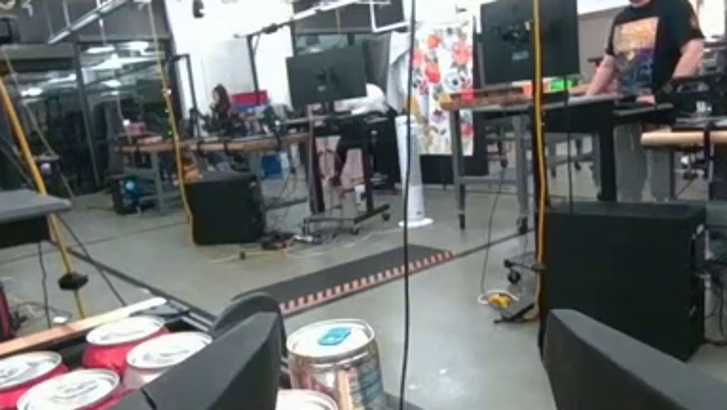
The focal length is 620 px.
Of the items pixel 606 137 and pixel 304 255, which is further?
pixel 304 255

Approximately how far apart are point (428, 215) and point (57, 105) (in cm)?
331.3

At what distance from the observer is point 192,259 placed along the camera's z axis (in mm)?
4428

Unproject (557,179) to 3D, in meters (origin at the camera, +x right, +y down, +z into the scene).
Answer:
(1.034, -0.135, 3.298)

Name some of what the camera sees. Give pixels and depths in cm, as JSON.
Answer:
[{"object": "person", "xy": [652, 14], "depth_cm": 287.9}]

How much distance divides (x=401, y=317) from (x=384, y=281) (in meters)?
0.58

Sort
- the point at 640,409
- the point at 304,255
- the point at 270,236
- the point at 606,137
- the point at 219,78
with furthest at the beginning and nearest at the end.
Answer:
the point at 219,78 → the point at 270,236 → the point at 304,255 → the point at 606,137 → the point at 640,409

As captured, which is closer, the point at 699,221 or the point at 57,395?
the point at 57,395

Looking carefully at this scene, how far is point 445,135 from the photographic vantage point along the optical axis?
5185mm

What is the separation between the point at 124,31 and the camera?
5367 mm

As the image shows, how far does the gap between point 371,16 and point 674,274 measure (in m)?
4.12

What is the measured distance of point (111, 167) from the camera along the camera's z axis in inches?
216.32

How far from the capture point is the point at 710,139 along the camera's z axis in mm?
2257

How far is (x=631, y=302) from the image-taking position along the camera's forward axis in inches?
88.07

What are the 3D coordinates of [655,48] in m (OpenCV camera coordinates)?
(1.349, -0.721, 2.858)

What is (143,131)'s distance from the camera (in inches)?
213.52

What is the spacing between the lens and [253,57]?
5.45 m

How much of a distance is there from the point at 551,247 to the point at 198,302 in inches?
79.07
